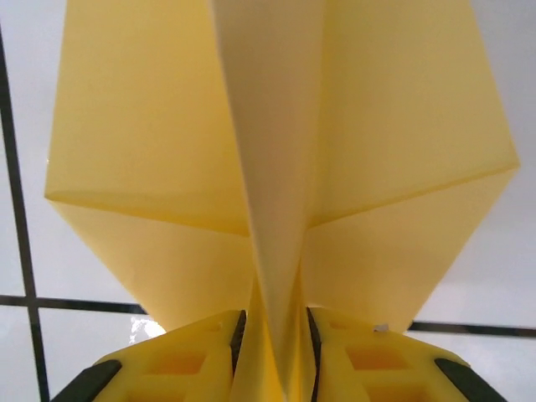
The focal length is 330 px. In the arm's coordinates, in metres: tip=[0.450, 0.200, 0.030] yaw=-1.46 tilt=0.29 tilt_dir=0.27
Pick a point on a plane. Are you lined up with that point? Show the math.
Plane: pixel (276, 151)
Spot straight below the gripper: (275, 326)
Error right in the picture ≈ 0.001 m
Error up in the picture ≈ 0.049 m
Picture right, in the arm's axes = (cos(yaw), sin(yaw)) = (cos(-1.46), sin(-1.46)) = (0.111, -0.994)
Picture up, in the arm's axes = (-sin(yaw), cos(yaw)) = (0.994, 0.111)
Move = error right × picture right + error up × picture up = 0.001 × (0.111, -0.994) + 0.049 × (0.994, 0.111) = (0.049, 0.004) m
New position = tip + move = (0.450, 0.200) + (0.049, 0.004) = (0.499, 0.204) m
Length of the move = √(0.049² + 0.004²) = 0.049 m
Lined up (within 0.02 m)? 0.049 ≥ 0.02, so no
